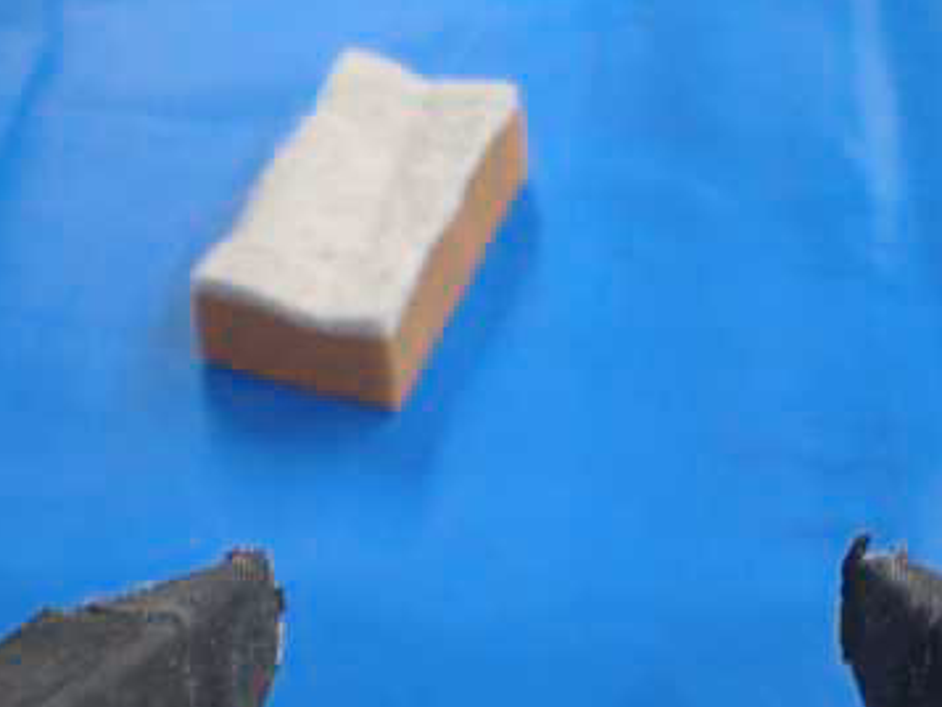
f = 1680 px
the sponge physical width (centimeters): 6.3
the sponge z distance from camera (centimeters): 44.1
